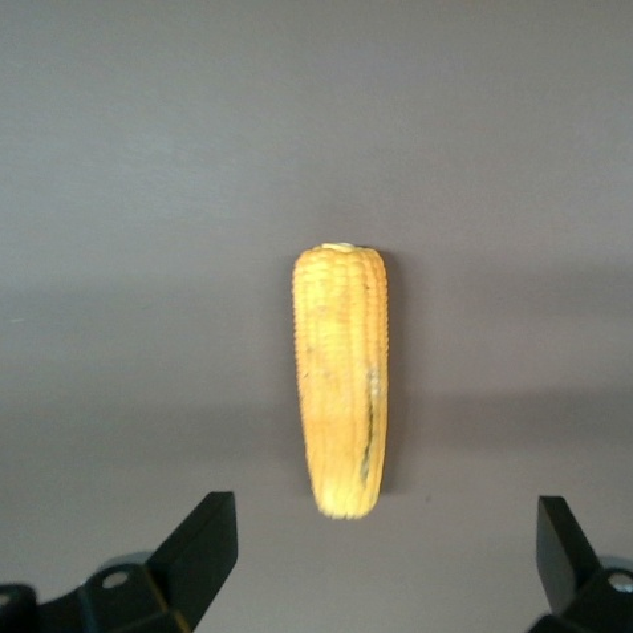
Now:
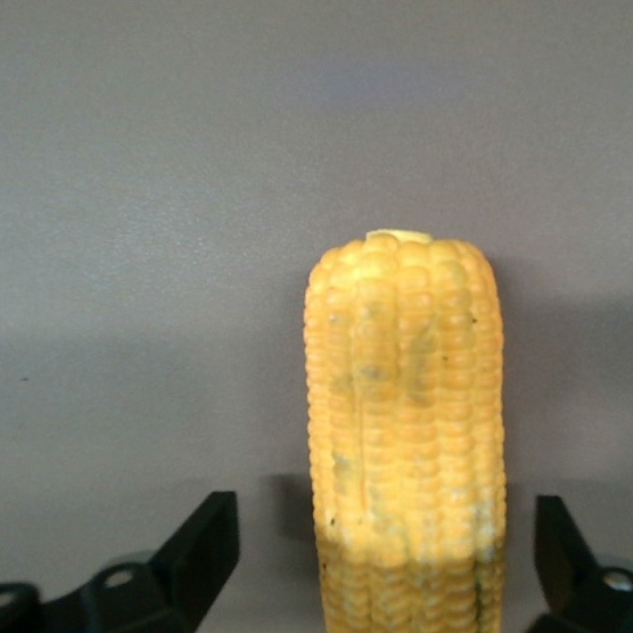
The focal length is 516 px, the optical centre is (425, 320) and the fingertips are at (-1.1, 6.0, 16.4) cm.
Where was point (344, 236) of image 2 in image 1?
[314, 238]
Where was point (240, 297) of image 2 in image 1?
[261, 268]
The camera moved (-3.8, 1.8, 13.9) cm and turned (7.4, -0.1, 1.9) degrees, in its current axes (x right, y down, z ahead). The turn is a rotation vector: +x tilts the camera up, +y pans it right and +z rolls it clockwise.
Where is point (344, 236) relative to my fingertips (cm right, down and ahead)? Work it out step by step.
Same point in image 1: (314, 238)
Lens distortion: small
Corrected for the turn = (314, 238) rotated by (-7.4, 0.1, -1.9) degrees = (315, 309)
Shift in y = 309 - 236 = 73 px
Pixels from centre = 309 - 320 = -11 px
Depth = (focal length * move down - pixels from centre * move ahead) / shift = (516 * 1.8 - (-11) * 13.9) / 73 = (928.8 - (-152.9)) / 73 = 1081.7 / 73 = 14.8 cm
Right of the camera = (x - centre x) * depth / focal length = (344 - 425) * 14.8 / 516 = -2.3 cm
Down from the camera = (y - centre y) * depth / focal length = (236 - 320) * 14.8 / 516 = -2.4 cm
From the fingertips = (right, down, depth) - fingertips = (-2.3, -2.4, 14.8) - (-1.1, 6.0, 16.4) = (-1.2, -8.4, -1.6) cm
Is that point where the fingertips would close? no
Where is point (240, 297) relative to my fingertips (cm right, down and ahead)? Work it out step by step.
Same point in image 1: (261, 268)
Lens distortion: small
Corrected for the turn = (261, 268) rotated by (-7.4, 0.1, -1.9) degrees = (262, 340)
Shift in y = 340 - 297 = 43 px
Pixels from centre = 340 - 320 = 20 px
Depth = (focal length * move down - pixels from centre * move ahead) / shift = (516 * 1.8 - 20 * 13.9) / 43 = (928.8 - 278) / 43 = 650.8 / 43 = 15.1 cm
Right of the camera = (x - centre x) * depth / focal length = (240 - 425) * 15.1 / 516 = -5.4 cm
Down from the camera = (y - centre y) * depth / focal length = (297 - 320) * 15.1 / 516 = -0.7 cm
From the fingertips = (right, down, depth) - fingertips = (-5.4, -0.7, 15.1) - (-1.1, 6.0, 16.4) = (-4.3, -6.7, -1.3) cm
Is that point where the fingertips would close? no
